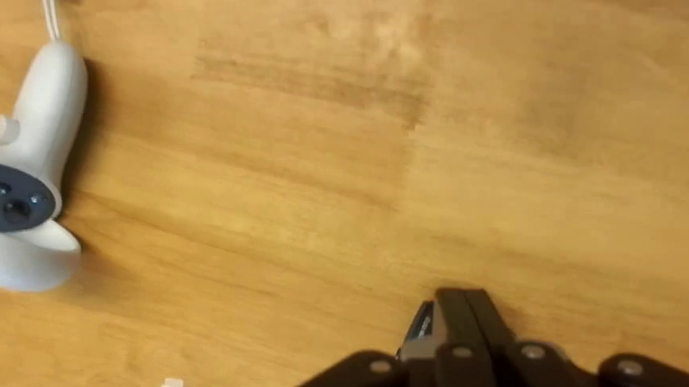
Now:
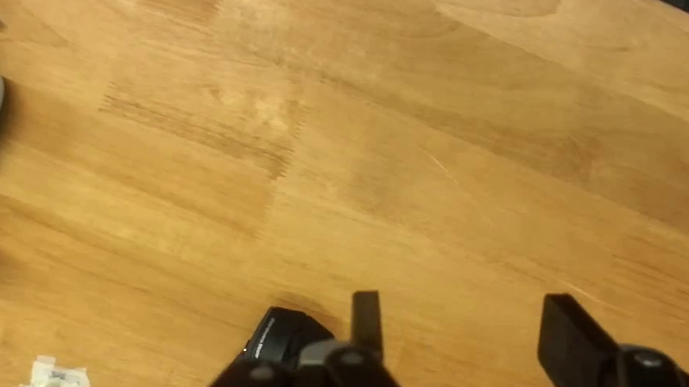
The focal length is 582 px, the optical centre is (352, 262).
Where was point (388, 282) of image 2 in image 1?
[588, 253]
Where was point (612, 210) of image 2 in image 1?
out of view
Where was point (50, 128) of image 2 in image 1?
[142, 110]
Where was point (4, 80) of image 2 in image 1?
[86, 61]
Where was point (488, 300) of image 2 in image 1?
out of view
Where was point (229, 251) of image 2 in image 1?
[365, 233]
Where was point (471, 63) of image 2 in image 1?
out of view
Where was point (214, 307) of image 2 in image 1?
[354, 306]
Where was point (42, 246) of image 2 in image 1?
[152, 251]
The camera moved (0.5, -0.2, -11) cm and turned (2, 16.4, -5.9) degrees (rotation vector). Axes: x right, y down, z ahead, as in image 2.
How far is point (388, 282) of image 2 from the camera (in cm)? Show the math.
Same point in image 1: (588, 253)
Lens distortion: small
With the camera's turn undone = (588, 253) rotated by (-2, -16.4, 5.9) degrees = (409, 288)
Shift in x = 409 - 388 = 21 px
Pixels from centre = 409 - 352 = 57 px
Depth = (focal length * move right - pixels from centre * move ahead) / shift = (582 * 0.5 - 57 * (-11)) / 21 = (291 - (-627)) / 21 = 918 / 21 = 43.7 cm
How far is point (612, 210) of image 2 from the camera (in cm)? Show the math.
Same point in image 1: out of view, so can't triangulate
Depth ≈ 44.7 cm
